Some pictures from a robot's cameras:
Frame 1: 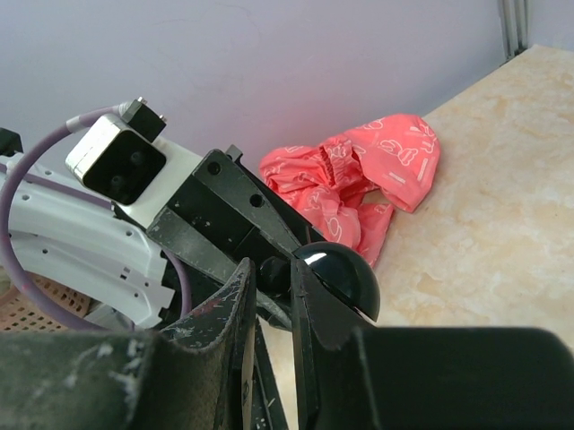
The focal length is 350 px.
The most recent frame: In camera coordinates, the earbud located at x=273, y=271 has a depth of 14.6 cm.
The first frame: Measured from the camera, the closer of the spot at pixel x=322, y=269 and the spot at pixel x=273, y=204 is the spot at pixel x=322, y=269.
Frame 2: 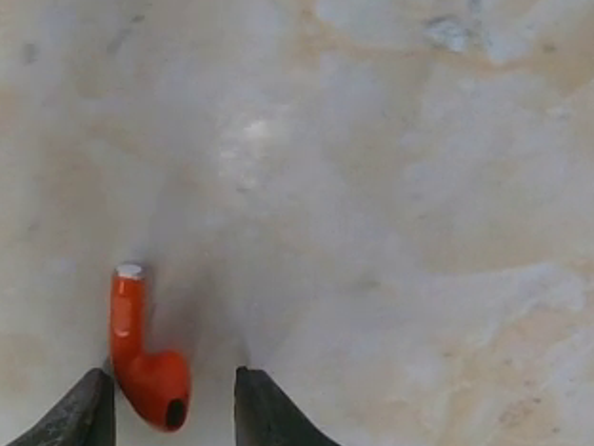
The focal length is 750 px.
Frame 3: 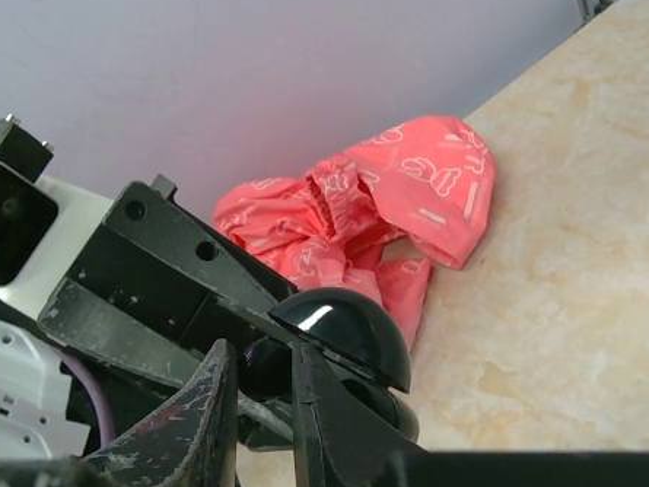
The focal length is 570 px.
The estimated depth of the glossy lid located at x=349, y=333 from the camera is 14.8 cm.
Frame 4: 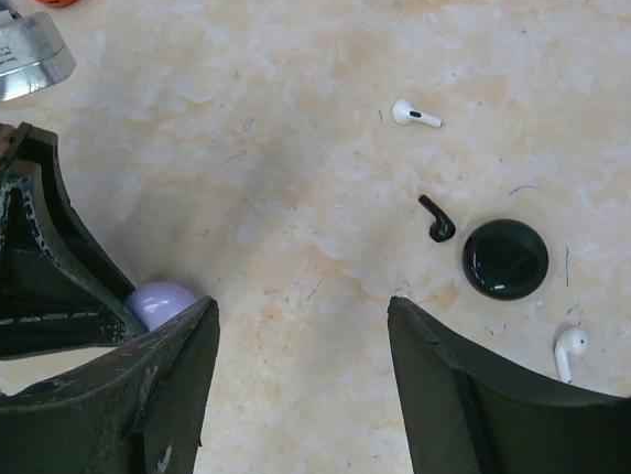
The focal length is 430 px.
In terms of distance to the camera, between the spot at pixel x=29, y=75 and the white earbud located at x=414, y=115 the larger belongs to the white earbud located at x=414, y=115.
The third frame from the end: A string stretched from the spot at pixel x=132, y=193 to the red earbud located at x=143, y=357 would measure 3.3 cm.
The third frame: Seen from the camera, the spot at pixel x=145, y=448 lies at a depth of 7.7 cm.
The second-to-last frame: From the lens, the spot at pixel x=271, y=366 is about 14.4 cm away.
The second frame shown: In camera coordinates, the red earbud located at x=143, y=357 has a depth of 14.4 cm.
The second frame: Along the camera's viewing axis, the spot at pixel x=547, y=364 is 17.3 cm out.
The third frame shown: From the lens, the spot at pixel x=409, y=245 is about 63.0 cm away.
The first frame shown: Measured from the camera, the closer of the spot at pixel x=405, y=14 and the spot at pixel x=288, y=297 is the spot at pixel x=288, y=297.
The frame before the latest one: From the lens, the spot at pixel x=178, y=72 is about 64.4 cm away.
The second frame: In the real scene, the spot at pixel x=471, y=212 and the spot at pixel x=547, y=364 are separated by 4.4 cm, point to point.
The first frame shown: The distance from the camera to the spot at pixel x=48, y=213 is 31.7 cm.
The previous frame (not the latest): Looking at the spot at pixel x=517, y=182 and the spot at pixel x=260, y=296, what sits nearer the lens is the spot at pixel x=260, y=296.
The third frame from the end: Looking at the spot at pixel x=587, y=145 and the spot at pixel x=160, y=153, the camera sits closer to the spot at pixel x=160, y=153.
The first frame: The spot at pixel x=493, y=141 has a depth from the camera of 56.7 cm.
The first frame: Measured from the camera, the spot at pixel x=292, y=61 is 63.8 cm away.
